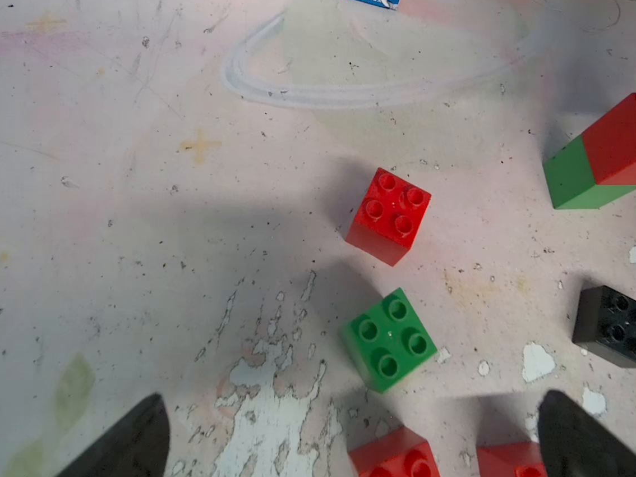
In this view, are the fingertips located to the left of the red brick at (632, 156)?
a: No
b: Yes
Answer: b: Yes
Picture the camera frozen in place: which way must the green square brick at (576, 191) move to reach the horizontal centre of the image?
a: left
b: right
Answer: a: left
